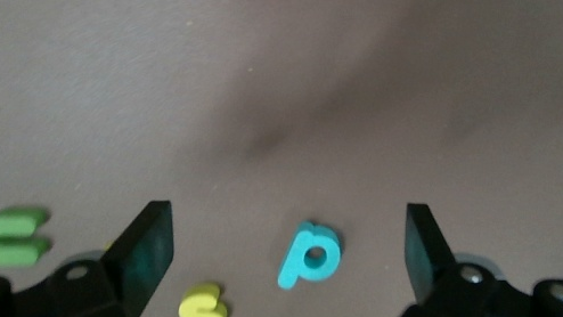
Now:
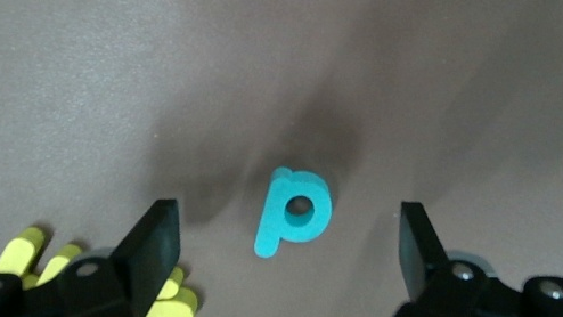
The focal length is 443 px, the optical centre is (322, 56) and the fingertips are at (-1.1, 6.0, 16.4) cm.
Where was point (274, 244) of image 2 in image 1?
[293, 279]
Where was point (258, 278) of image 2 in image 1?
[276, 302]
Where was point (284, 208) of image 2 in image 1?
[304, 253]
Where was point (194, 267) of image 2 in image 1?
[228, 287]
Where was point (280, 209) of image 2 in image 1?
[301, 253]
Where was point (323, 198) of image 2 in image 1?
[334, 250]
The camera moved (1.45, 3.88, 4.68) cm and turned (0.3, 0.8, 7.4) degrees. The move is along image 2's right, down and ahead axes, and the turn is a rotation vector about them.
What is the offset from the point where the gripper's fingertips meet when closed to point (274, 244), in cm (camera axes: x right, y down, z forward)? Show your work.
Same point in image 1: (293, 279)
Lens distortion: small
With the camera's turn undone = (293, 279) rotated by (-0.3, -0.8, -7.4) degrees = (316, 284)
Parallax in x = 316 - 274 = 42 px
Pixels from centre = 316 - 322 = -6 px
Depth = (focal length * move right - pixels from centre * move ahead) / parallax = (443 * 1.45 - (-6) * 4.68) / 42 = (642.35 - (-28.08)) / 42 = 670.43 / 42 = 16.0 cm
Right of the camera = (x - centre x) * depth / focal length = (274 - 322) * 16.0 / 443 = -1.7 cm
Down from the camera = (y - centre y) * depth / focal length = (244 - 56) * 16.0 / 443 = 6.8 cm
Offset = (right, down, depth) - fingertips = (-1.7, 6.8, 16.0) - (-1.1, 6.0, 16.4) = (-0.6, 0.8, -0.4) cm
Between the fingers? yes
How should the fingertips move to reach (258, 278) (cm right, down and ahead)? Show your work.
Same point in image 1: (276, 302)
Lens distortion: small
With the camera's turn undone = (276, 302) rotated by (-0.3, -0.8, -7.4) degrees = (302, 310)
Parallax in x = 302 - 258 = 44 px
Pixels from centre = 302 - 322 = -20 px
Depth = (focal length * move right - pixels from centre * move ahead) / parallax = (443 * 1.45 - (-20) * 4.68) / 44 = (642.35 - (-93.6)) / 44 = 735.95 / 44 = 16.7 cm
Right of the camera = (x - centre x) * depth / focal length = (258 - 322) * 16.7 / 443 = -2.4 cm
Down from the camera = (y - centre y) * depth / focal length = (278 - 56) * 16.7 / 443 = 8.4 cm
Offset = (right, down, depth) - fingertips = (-2.4, 8.4, 16.7) - (-1.1, 6.0, 16.4) = (-1.3, 2.4, 0.3) cm
Between the fingers? no
